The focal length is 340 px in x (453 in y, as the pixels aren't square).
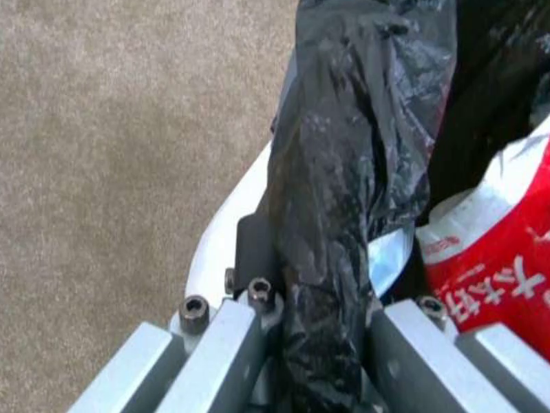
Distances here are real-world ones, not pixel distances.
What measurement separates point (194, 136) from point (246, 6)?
8.03 inches

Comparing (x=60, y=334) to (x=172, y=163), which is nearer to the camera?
(x=60, y=334)

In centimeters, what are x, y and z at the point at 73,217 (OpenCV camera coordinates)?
(-22.7, 1.0, 36.6)

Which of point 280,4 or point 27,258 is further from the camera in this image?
point 280,4

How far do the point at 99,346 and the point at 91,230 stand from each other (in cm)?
9.7

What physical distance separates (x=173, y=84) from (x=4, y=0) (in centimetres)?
20.2

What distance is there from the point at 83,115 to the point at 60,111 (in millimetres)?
24

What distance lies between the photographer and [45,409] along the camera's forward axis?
0.320 metres

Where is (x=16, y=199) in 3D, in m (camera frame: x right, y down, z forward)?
(-0.277, -0.005, 0.342)

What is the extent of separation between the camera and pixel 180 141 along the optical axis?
0.445 m

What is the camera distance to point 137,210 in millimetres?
401

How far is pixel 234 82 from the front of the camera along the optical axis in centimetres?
50.5

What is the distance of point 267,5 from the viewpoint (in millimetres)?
567

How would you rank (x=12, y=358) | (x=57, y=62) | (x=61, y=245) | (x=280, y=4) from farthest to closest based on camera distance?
(x=280, y=4)
(x=57, y=62)
(x=61, y=245)
(x=12, y=358)

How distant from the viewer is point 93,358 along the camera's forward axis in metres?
0.350

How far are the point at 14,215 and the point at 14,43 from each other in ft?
0.503

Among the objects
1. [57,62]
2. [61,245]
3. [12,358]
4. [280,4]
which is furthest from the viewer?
[280,4]

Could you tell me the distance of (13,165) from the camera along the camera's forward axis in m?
0.346

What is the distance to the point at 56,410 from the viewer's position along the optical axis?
0.324 m

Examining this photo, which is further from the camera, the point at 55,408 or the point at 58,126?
the point at 58,126

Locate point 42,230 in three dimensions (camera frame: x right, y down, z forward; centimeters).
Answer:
(-25.3, 2.0, 34.8)

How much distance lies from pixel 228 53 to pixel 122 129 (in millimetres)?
187

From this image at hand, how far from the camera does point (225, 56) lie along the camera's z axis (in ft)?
1.660
